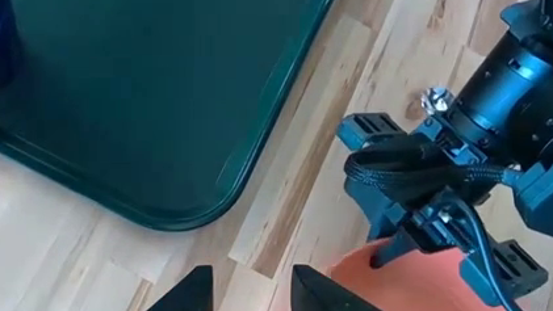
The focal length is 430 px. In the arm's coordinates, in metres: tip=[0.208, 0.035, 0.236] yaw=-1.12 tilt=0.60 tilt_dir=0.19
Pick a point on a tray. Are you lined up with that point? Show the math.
Tray: pixel (134, 110)
Going straight down, the gripper lands at: (179, 303)
Gap right in the picture ≈ -0.043 m
Gap up in the picture ≈ 0.165 m
Picture right, in the arm's axes = (cos(yaw), sin(yaw)) = (cos(-1.12), sin(-1.12)) = (0.436, -0.900)
Picture up, in the arm's axes = (-sin(yaw), cos(yaw)) = (0.900, 0.436)
Move = gap right · picture right + gap up · picture up = -0.043 · (0.436, -0.900) + 0.165 · (0.900, 0.436) = (0.130, 0.111) m
Goal = tip + move = (0.208, 0.035) + (0.130, 0.111) = (0.338, 0.146) m
Length of the move = √(0.130² + 0.111²) = 0.171 m
Lined up (within 0.02 m)? 0.171 ≥ 0.02, so no
